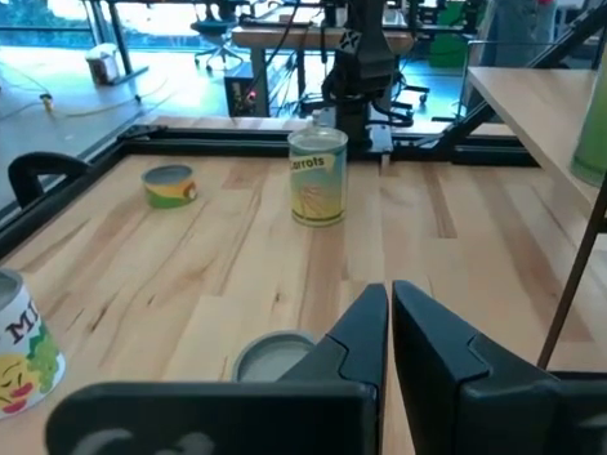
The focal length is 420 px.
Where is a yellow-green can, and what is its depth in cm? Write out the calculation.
Location: (316, 141)
Endpoints: (317, 126), (317, 226)
Size in pixels = 226 - 126 = 100 px
Physical size ≈ 11.5 cm
Distance = focal length · physical size / size in pixels = 420 · 11.5 / 100 = 48.3 cm
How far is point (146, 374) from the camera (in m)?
0.32
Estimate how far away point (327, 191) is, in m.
0.48
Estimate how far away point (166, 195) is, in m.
0.52
